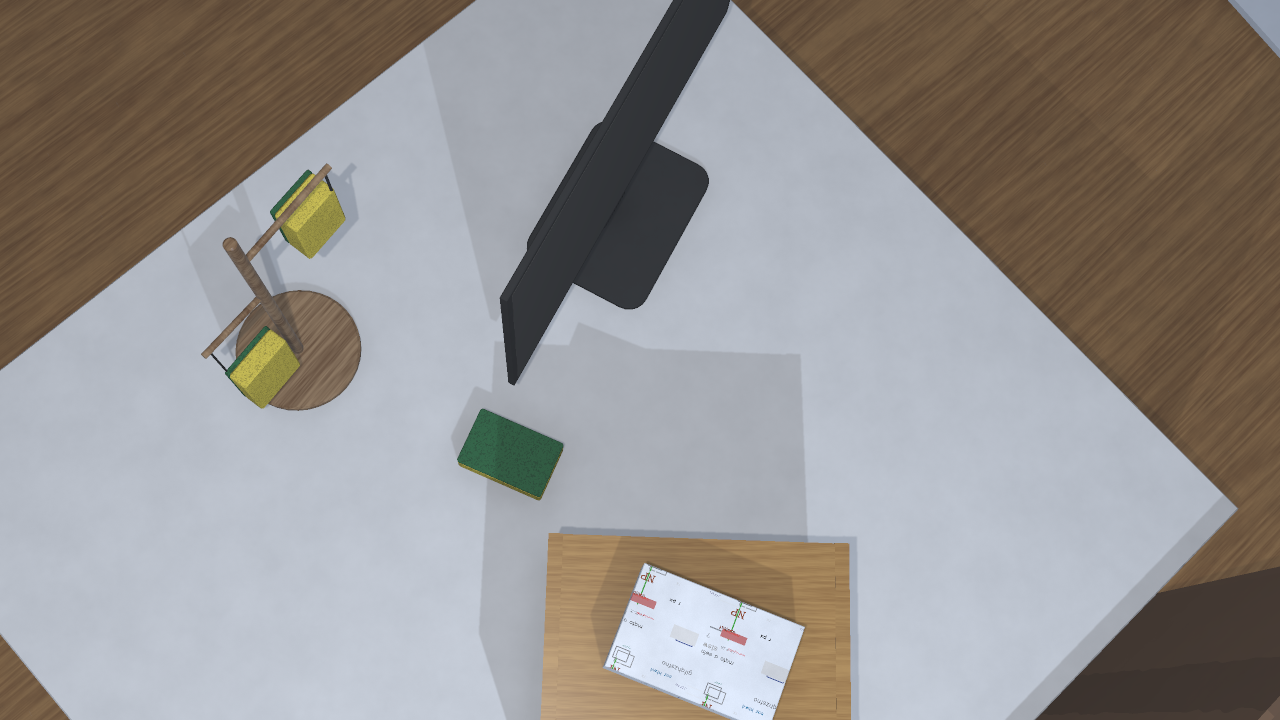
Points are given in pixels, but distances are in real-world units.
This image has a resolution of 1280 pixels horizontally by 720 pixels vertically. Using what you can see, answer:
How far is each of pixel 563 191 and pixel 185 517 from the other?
0.675m

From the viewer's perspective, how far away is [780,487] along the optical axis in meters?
1.766

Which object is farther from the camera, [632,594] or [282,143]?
[282,143]

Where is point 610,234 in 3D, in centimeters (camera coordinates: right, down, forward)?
(-3.8, -16.1, 182.3)

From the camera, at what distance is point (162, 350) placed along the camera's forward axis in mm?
1758

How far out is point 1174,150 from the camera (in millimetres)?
2699

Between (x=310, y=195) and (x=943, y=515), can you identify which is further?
(x=943, y=515)

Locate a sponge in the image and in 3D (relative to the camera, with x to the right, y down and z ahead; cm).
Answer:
(310, 216), at (-34.8, -15.2, 150.3)

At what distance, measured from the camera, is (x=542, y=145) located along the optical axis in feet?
6.095

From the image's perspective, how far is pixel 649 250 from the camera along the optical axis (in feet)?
5.974

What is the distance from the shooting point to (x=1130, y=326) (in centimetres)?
260.5

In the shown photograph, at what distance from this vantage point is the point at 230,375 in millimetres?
1592

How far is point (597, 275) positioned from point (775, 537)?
398 mm

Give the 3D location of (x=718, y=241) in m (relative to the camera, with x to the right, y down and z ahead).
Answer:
(0.102, -0.153, 1.841)

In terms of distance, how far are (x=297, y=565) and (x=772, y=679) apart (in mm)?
615

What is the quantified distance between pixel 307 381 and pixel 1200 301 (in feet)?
5.560

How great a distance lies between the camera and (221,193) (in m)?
2.554

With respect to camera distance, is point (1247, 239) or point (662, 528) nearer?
point (662, 528)
